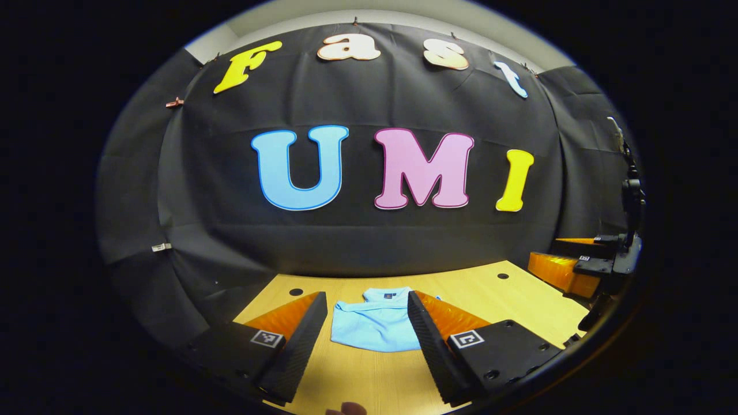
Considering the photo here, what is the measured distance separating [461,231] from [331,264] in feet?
1.652

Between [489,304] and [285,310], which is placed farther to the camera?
[489,304]

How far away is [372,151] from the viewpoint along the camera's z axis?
53.1cm

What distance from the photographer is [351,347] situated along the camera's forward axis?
321 millimetres

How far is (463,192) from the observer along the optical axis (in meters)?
0.575

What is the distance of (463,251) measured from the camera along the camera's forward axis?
25.78 inches

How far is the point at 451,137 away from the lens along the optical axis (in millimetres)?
516

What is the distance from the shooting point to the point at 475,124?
485mm

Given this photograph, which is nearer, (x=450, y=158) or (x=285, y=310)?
(x=285, y=310)

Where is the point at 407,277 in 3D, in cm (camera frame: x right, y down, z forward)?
(15.8, 29.4, 67.2)

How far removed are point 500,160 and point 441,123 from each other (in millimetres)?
277

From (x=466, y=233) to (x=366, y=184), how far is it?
0.432 metres

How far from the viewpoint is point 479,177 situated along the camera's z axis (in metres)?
0.558

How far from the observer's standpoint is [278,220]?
0.561 meters

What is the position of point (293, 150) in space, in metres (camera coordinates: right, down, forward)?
(-0.229, -0.213, 0.505)

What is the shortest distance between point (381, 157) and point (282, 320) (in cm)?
53.1

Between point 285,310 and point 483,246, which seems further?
point 483,246
